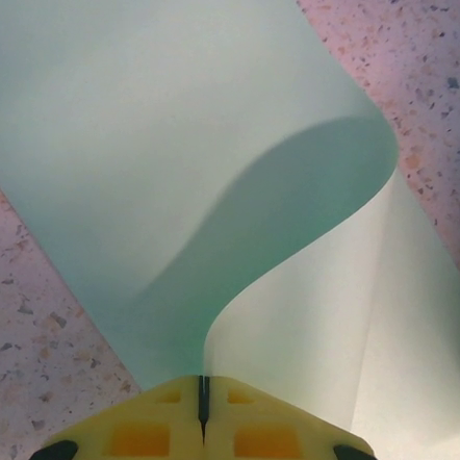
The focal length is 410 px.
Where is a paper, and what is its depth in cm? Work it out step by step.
Location: (184, 150)
Opposite edges: (80, 301), (368, 100)
Span in the image = √((368 - 80)² + (301 - 100)²) = 351 px
True span ≈ 9.8 cm
Depth = focal length · true span / span in the image = 410 · 9.8 / 351 = 11.4 cm
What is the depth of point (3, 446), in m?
0.102
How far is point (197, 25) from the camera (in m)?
0.109
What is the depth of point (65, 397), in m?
0.105
